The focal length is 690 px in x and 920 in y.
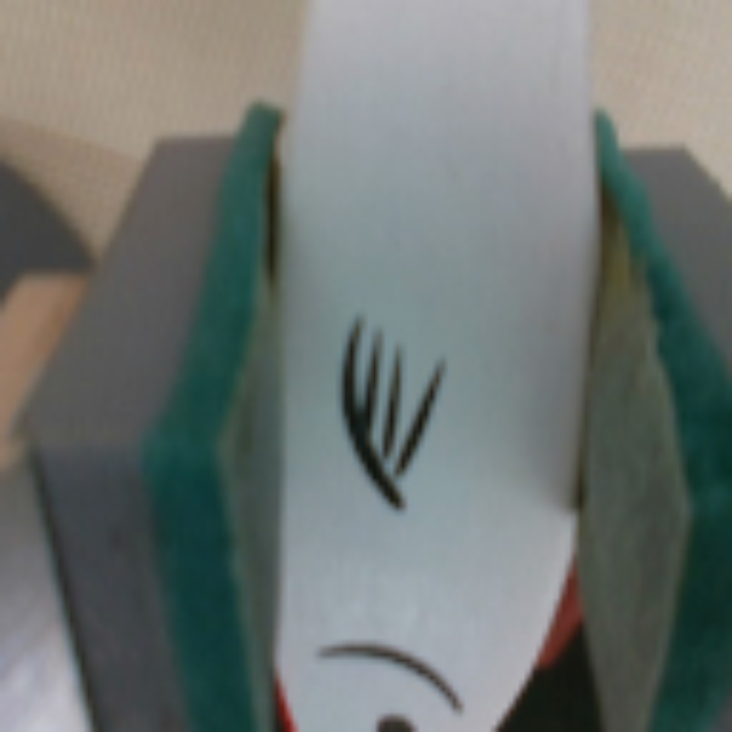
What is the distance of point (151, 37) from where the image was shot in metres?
0.164

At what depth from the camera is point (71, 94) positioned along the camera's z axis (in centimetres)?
17.0

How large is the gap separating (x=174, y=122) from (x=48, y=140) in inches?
1.23

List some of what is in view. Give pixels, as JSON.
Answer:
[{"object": "flat white fish", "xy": [431, 260]}]

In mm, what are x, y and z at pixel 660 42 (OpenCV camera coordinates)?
(72, -60, 172)

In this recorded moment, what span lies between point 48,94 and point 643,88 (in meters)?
0.146

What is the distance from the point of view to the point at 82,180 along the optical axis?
0.178 metres

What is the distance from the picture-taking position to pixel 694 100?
177 mm

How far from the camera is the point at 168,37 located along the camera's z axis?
16.5 cm

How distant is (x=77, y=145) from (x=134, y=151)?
0.014 metres

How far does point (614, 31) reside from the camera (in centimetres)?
17.0

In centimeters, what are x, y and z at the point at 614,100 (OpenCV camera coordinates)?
(6.3, -5.1, 17.6)

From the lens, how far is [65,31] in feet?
0.536

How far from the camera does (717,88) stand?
6.93 inches
